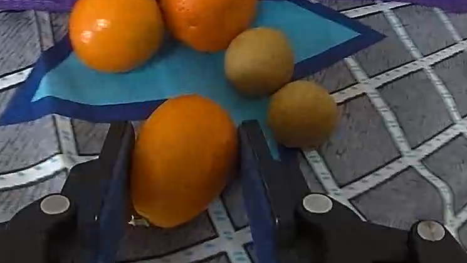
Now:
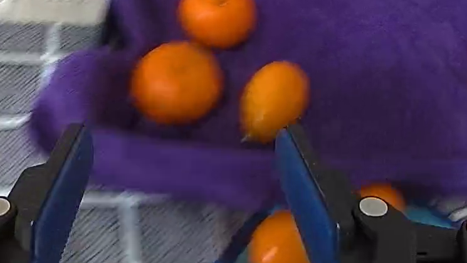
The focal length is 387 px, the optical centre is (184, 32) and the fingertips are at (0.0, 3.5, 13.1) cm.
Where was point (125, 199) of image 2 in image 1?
out of view
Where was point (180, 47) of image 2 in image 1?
out of view
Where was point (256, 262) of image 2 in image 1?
[80, 40]
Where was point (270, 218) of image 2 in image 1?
out of view
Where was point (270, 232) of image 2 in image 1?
[99, 2]
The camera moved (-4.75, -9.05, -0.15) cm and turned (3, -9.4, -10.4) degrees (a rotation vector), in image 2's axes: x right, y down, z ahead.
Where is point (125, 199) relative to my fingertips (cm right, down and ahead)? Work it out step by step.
Same point in image 1: out of view, so can't triangulate
Depth ≈ 16.6 cm
Right of the camera ≈ -2.7 cm
Down from the camera ≈ 7.8 cm
Offset = (right, down, depth) - fingertips = (-2.7, 7.8, 16.6) - (0.0, 3.5, 13.1) = (-2.7, 4.3, 3.5) cm
Between the fingers? no
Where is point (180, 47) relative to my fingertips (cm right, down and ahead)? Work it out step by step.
Same point in image 1: out of view, so can't triangulate
Depth ≈ 18.6 cm
Right of the camera = (x - centre x) × depth / focal length = (180 - 184) × 18.6 / 387 = -0.2 cm
Down from the camera = (y - centre y) × depth / focal length = (47 - 32) × 18.6 / 387 = 0.7 cm
Offset = (right, down, depth) - fingertips = (-0.2, 0.7, 18.6) - (0.0, 3.5, 13.1) = (-0.2, -2.8, 5.5) cm
Between the fingers? no
